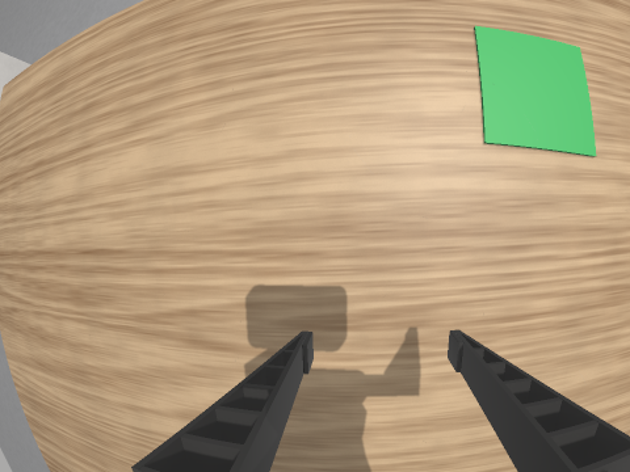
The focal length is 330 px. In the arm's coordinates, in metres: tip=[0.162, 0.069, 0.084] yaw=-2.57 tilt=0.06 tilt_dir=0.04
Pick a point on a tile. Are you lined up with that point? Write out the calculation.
Tile: at (533, 93)
Where the gripper would land: (380, 312)
Error right in the image ≈ 0.115 m
Error up in the image ≈ 0.159 m
Image right, in the arm's axes = (cos(yaw), sin(yaw)) = (cos(-2.57), sin(-2.57)) = (-0.841, -0.541)
Image up, in the arm's axes = (-sin(yaw), cos(yaw)) = (0.541, -0.841)
Move = error right × image right + error up × image up = 0.115 × (-0.841, -0.541) + 0.159 × (0.541, -0.841) = (-0.011, -0.196) m
New position = tip + move = (0.162, 0.069) + (-0.011, -0.196) = (0.151, -0.127) m
Distance to move = √((-0.011)² + (-0.196)²) = 0.196 m
Lined up (within 0.02 m)? 0.196 ≥ 0.02, so no
